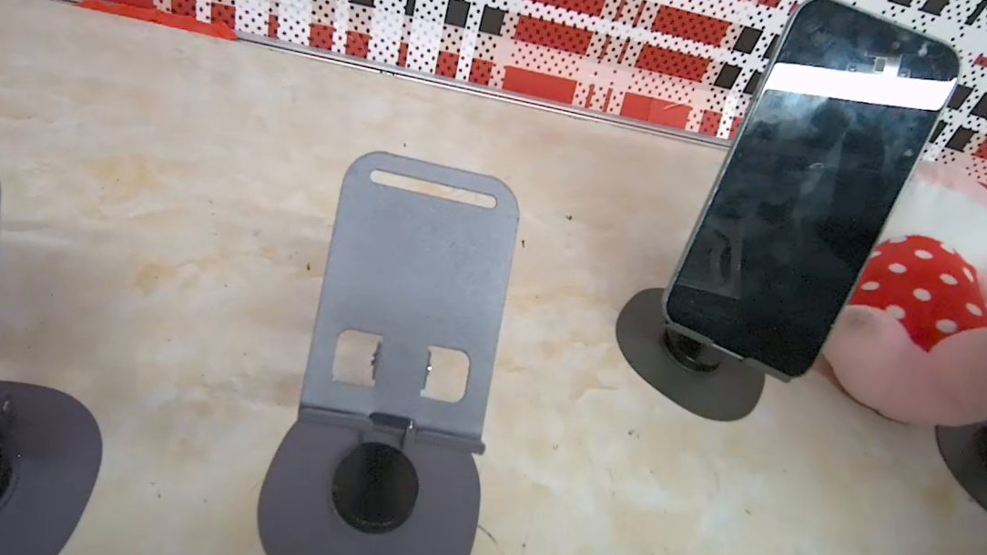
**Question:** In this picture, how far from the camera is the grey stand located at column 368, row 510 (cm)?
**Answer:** I'd say 23.0 centimeters.

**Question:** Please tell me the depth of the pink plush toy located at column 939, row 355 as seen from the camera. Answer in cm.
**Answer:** Approximately 30.4 centimeters.

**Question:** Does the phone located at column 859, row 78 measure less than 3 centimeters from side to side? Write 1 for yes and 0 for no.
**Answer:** 0

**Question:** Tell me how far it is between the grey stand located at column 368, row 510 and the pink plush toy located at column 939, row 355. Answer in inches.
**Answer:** Around 11.1 inches, point to point.

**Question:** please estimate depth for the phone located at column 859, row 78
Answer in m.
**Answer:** Depth: 0.260 meters.

